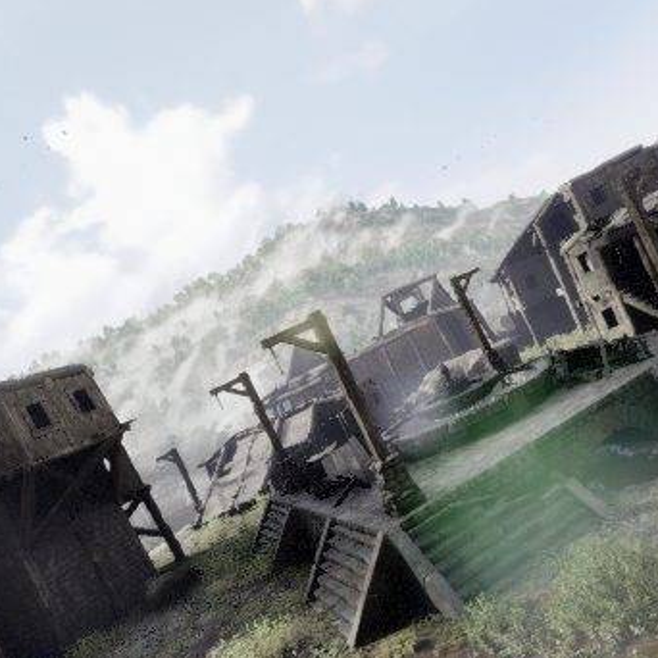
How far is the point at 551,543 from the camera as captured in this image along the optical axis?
1172 centimetres

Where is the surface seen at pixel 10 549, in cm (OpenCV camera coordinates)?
(-1107, 781, 2168)

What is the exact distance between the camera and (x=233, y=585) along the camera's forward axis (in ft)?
65.7

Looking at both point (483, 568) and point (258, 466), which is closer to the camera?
point (483, 568)

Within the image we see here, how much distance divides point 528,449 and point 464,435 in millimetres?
3559

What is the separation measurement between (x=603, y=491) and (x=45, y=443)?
18.5 meters

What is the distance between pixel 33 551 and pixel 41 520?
1297 millimetres

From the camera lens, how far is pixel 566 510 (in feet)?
40.1

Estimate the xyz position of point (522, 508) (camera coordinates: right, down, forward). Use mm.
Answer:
(4080, 3815, 12502)

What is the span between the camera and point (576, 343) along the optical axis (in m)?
35.6

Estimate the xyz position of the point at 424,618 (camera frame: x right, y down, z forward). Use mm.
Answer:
(1837, 5548, 11318)

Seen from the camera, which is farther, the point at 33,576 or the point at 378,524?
the point at 33,576

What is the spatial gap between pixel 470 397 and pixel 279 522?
7814mm

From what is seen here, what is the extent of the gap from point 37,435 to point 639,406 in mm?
19388

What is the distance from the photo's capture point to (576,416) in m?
14.0

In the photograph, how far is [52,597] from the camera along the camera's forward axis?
71.4 ft

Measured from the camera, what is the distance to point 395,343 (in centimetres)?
4724

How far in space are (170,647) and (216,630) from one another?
1726mm

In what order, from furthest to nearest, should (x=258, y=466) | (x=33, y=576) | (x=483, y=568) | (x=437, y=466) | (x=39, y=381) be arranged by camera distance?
(x=258, y=466) → (x=39, y=381) → (x=33, y=576) → (x=437, y=466) → (x=483, y=568)

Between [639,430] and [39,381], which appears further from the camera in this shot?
[39,381]

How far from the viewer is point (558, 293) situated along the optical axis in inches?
1567

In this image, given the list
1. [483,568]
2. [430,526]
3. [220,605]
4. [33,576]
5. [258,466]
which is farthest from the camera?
[258,466]

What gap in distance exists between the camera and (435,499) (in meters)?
12.7
